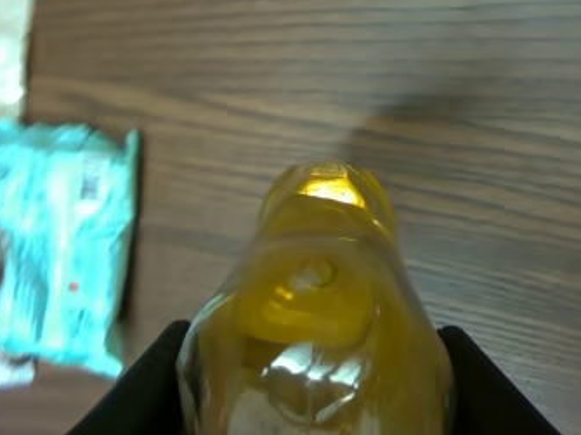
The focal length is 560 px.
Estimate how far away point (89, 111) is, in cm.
29.7
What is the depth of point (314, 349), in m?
0.072
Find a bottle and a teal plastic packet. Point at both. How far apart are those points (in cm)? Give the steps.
Bottle: pixel (313, 364), depth ~ 7.1 cm
Teal plastic packet: pixel (63, 174), depth ~ 28.0 cm
Gap across the image ~ 13.3 cm
Depth gap = 28.0 - 7.1 = 20.9 cm
Straight-line distance = sqrt(gap across the image**2 + depth gap**2) = sqrt(13.3**2 + 20.9**2) = 24.8 cm
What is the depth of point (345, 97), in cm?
26.4
